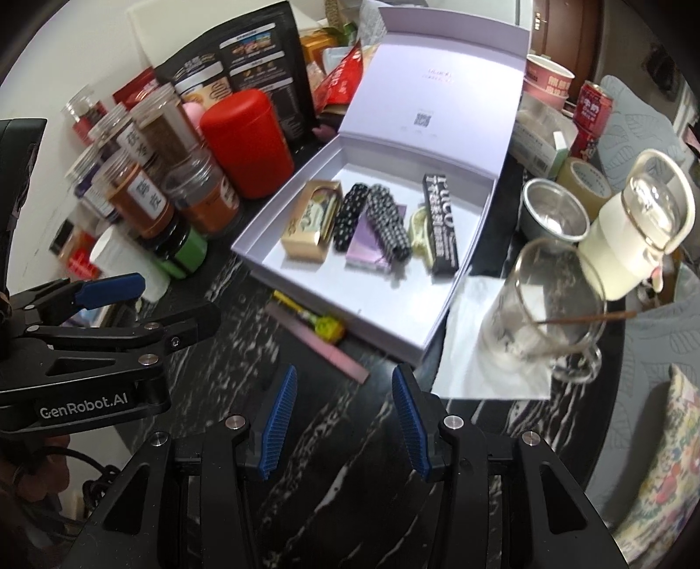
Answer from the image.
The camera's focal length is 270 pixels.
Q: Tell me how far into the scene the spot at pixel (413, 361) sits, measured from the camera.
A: Maybe 23.4 cm.
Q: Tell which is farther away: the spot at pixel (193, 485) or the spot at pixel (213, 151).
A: The spot at pixel (213, 151), I'd say.
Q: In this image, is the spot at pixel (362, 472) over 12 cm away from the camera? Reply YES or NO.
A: YES
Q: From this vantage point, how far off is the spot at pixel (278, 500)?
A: I'd say 20.7 cm.
